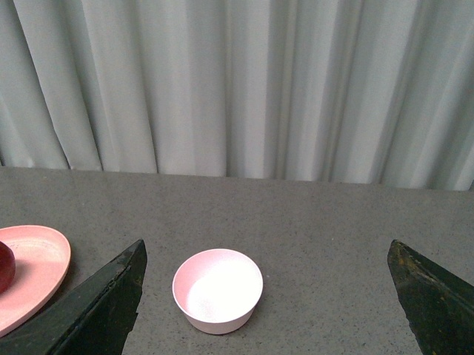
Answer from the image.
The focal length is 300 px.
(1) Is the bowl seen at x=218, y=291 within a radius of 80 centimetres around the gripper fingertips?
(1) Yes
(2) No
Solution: 1
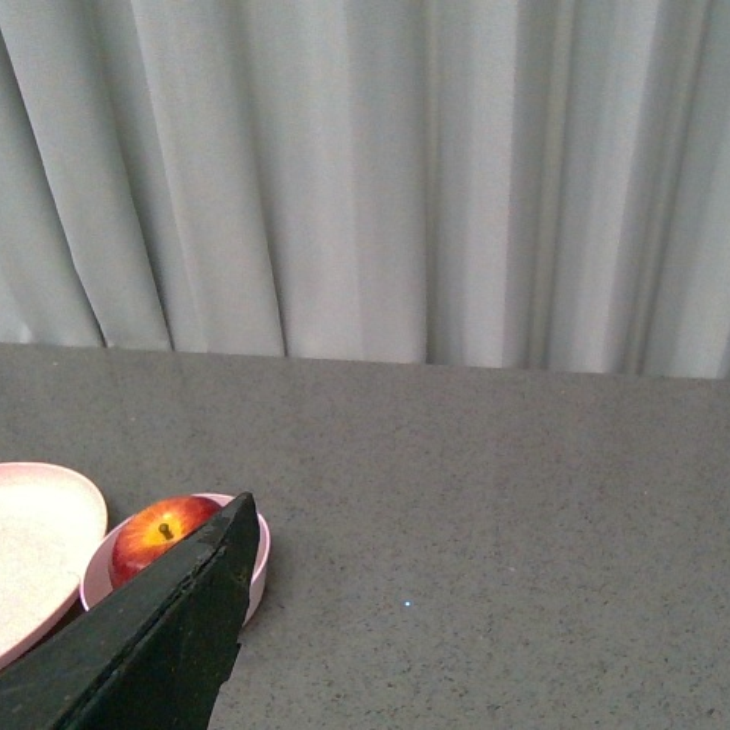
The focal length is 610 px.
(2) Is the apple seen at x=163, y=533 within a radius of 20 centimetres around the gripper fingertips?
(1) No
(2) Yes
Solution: 1
